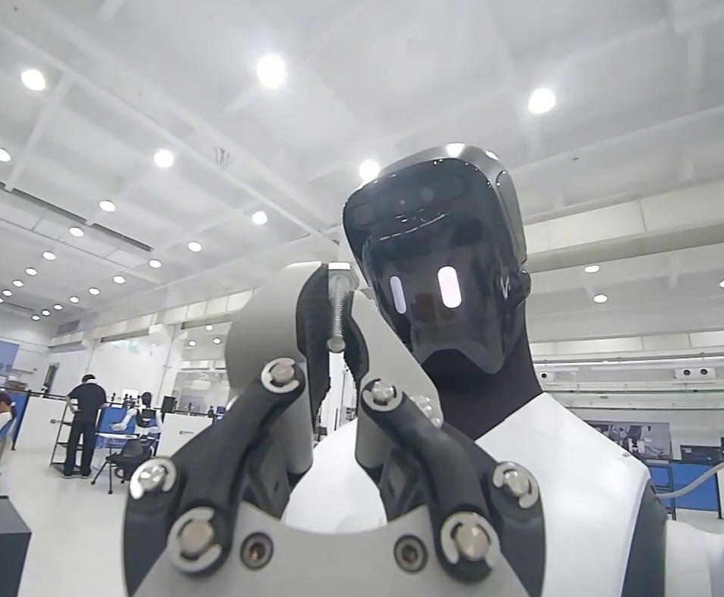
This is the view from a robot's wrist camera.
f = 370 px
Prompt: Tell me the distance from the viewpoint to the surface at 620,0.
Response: roughly 2.30m

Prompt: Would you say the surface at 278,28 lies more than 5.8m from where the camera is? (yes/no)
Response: no

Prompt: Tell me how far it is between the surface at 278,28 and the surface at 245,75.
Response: roughly 0.47m

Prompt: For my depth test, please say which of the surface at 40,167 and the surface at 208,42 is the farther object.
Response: the surface at 40,167

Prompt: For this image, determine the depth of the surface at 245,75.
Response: roughly 2.73m

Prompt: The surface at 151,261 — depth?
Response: roughly 5.51m

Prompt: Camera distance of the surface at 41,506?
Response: roughly 3.31m

